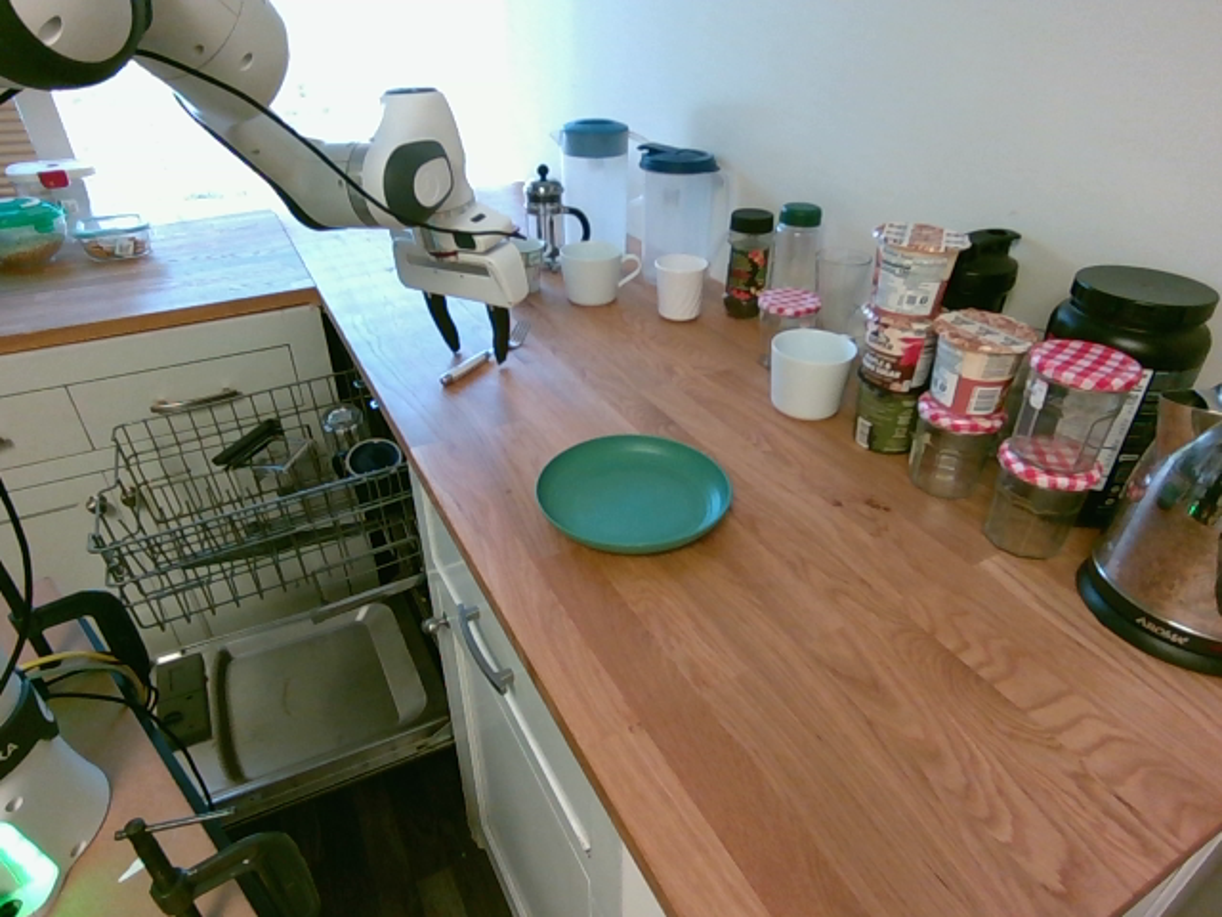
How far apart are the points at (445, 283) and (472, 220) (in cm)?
10.9
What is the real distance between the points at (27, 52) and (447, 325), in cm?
63.4
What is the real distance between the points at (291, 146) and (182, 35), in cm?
24.8
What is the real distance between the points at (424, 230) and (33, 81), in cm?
47.9
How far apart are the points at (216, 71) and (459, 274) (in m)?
0.396
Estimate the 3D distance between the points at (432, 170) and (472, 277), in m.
0.158
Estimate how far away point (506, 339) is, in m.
1.003
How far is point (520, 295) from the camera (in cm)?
92.9
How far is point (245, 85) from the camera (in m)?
0.587
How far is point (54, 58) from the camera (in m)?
0.415
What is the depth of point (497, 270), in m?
0.893
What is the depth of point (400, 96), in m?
0.802
